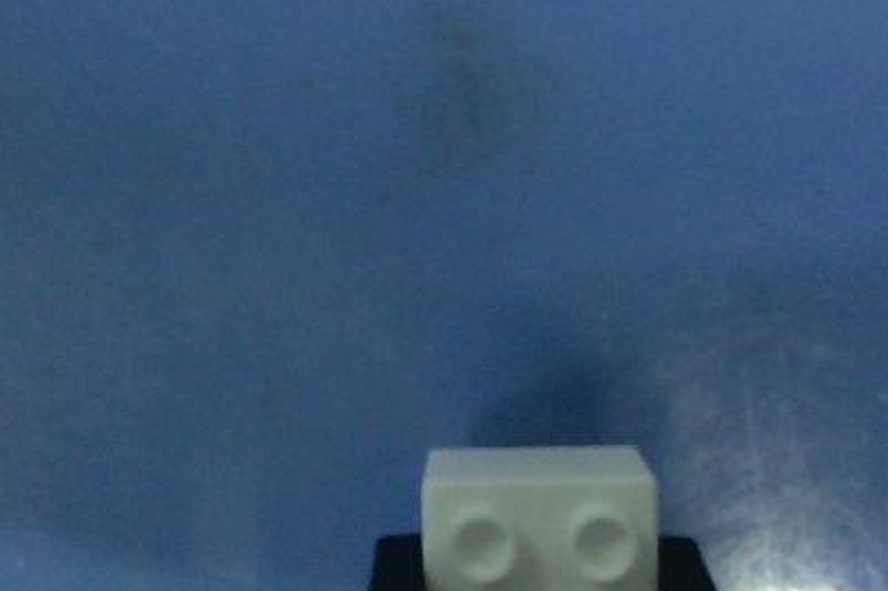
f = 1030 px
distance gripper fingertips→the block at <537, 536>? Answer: The block at <537, 536> sits 2.5 centimetres from the gripper's fingertips.
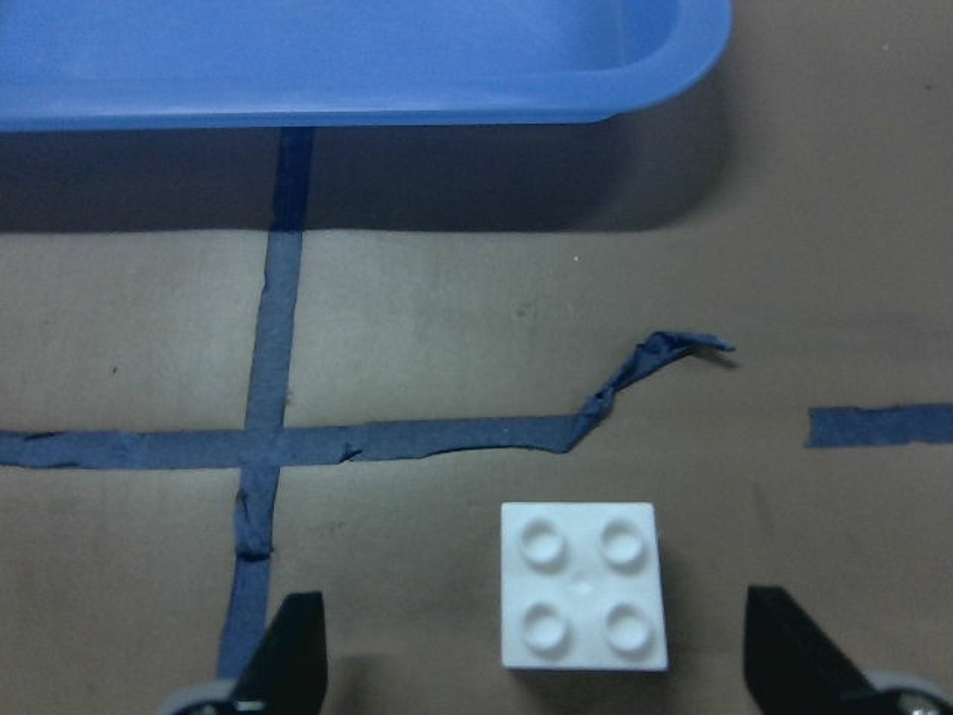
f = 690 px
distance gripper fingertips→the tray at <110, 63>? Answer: The tray at <110, 63> sits 21.9 centimetres from the gripper's fingertips.
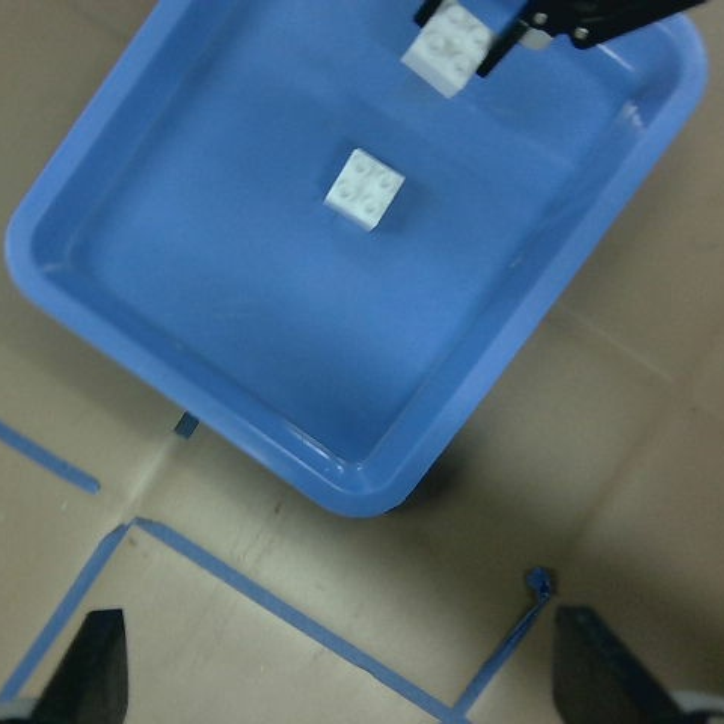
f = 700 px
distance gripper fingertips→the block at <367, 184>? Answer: The block at <367, 184> sits 27.9 centimetres from the gripper's fingertips.
